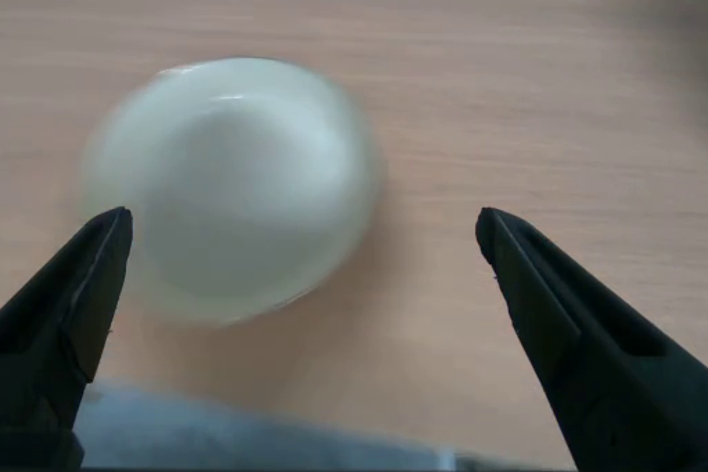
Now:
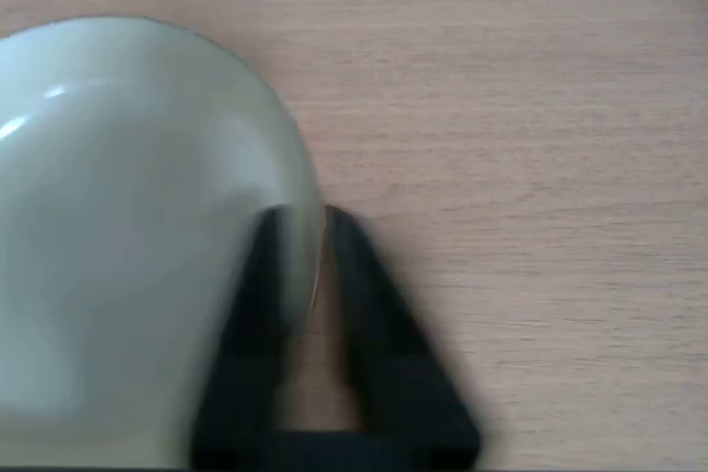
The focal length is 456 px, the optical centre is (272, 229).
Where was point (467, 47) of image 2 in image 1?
[499, 102]
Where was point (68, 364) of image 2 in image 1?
[217, 267]
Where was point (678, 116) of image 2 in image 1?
[640, 161]
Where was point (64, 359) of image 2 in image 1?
[214, 263]
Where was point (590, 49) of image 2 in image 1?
[586, 111]
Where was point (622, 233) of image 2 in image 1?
[589, 230]
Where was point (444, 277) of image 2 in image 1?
[465, 244]
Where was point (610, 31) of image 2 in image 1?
[602, 101]
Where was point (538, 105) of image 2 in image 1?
[543, 144]
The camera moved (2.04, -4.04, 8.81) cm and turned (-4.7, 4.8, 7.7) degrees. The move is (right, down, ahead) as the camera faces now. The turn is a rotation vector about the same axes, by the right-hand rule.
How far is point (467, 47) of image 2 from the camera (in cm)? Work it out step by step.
In image 1: (499, 102)
Lens distortion: small
With the camera's turn undone = (499, 102) rotated by (4.7, -4.8, -7.7) degrees = (438, 39)
Disparity in x = 438 - 467 = -29 px
Pixels from centre = 438 - 272 = 166 px
Depth = (focal length * move right - pixels from centre * move ahead) / disparity = (456 * 2.04 - 166 * 8.81) / (-29) = (930.24 - 1462.46) / (-29) = -532.22 / (-29) = 18.4 cm
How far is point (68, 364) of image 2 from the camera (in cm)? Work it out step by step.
In image 1: (217, 267)
Lens distortion: small
With the camera's turn undone = (217, 267) rotated by (4.7, -4.8, -7.7) degrees = (181, 240)
Disparity in y = 240 - 364 = -124 px
Pixels from centre = 240 - 229 = 11 px
Depth = (focal length * move down - pixels from centre * move ahead) / disparity = (456 * (-4.04) - 11 * 8.81) / (-124) = (-1842.24 - 96.91) / (-124) = -1939.15 / (-124) = 15.6 cm
